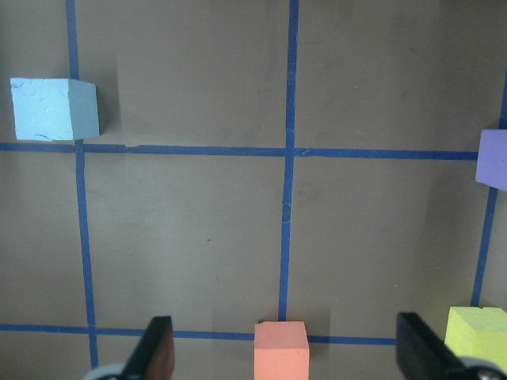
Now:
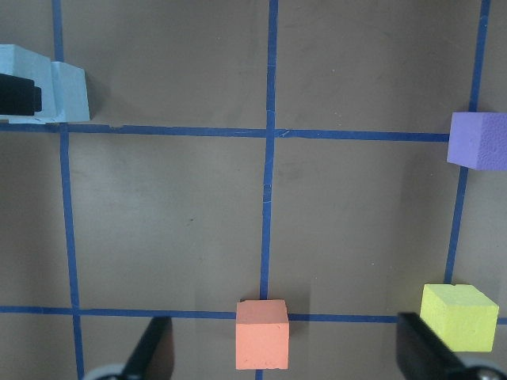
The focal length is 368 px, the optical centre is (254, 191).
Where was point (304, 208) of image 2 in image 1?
[324, 229]
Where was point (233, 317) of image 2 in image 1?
[251, 339]
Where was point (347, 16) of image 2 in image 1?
[370, 30]
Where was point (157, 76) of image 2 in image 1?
[173, 94]
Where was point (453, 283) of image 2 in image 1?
[481, 306]
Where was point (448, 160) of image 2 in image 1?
[477, 179]
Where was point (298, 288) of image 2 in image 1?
[318, 310]
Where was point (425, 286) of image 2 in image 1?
[451, 309]
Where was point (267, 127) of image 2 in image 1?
[286, 145]
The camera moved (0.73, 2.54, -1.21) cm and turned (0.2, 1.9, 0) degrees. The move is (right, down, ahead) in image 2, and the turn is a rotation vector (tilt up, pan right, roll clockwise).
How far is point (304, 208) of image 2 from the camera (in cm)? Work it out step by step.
Same point in image 1: (324, 229)
Lens distortion: small
Without the rotation = (324, 229) rotated by (-0.2, -1.9, 0) degrees = (311, 230)
Disparity in y = 230 − 208 = 22 px
Pixels from centre = 230 − 191 = 39 px
Depth = (focal length × move down − pixels from centre × move ahead) ÷ disparity = (368 × 2.54 − 39 × (-1.21)) ÷ 22 = (934.72 − (-47.19)) ÷ 22 = 981.91 ÷ 22 = 44.6 cm
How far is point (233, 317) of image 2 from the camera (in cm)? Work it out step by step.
Same point in image 1: (251, 339)
Lens distortion: small
Without the rotation = (251, 339) rotated by (-0.2, -1.9, 0) degrees = (239, 341)
Disparity in y = 341 − 317 = 24 px
Pixels from centre = 341 − 191 = 150 px
Depth = (focal length × move down − pixels from centre × move ahead) ÷ disparity = (368 × 2.54 − 150 × (-1.21)) ÷ 24 = (934.72 − (-181.5)) ÷ 24 = 1116.22 ÷ 24 = 46.5 cm
